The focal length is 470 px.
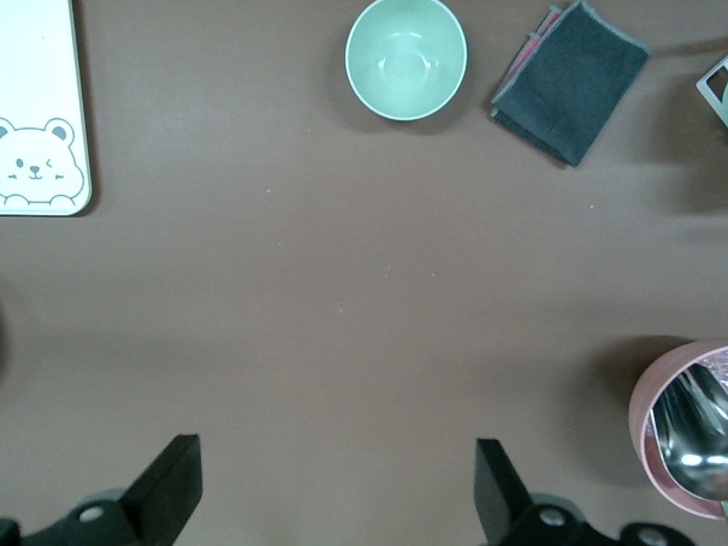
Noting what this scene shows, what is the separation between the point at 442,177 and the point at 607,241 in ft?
0.664

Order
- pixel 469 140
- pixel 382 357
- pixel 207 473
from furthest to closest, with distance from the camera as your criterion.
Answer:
pixel 207 473 > pixel 382 357 > pixel 469 140

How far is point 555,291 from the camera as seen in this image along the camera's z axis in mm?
539

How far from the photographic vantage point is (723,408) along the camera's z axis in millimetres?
489

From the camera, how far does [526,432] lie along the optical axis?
1.877ft

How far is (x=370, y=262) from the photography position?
548 millimetres

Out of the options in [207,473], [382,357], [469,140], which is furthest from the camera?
[207,473]

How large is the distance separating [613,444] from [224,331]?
503 mm

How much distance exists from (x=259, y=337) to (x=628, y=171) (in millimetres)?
469

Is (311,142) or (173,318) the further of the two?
(173,318)

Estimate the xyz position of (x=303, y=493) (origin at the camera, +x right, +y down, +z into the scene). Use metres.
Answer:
(-0.079, 0.291, 0.608)

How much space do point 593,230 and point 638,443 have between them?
0.768 ft

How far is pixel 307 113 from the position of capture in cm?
52.3

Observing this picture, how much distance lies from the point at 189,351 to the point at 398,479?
12.31 inches

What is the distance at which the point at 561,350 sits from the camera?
551mm

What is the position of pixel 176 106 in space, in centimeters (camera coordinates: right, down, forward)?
(-21.3, -18.9, 53.2)

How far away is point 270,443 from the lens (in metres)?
0.599

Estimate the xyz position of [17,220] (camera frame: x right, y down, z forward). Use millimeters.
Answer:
(-421, -64, 569)

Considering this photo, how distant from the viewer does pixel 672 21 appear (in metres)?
0.481

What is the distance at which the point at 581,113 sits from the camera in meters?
0.486

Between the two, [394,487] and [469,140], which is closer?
[469,140]

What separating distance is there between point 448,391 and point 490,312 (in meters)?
0.112

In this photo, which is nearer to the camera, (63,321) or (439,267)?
(439,267)
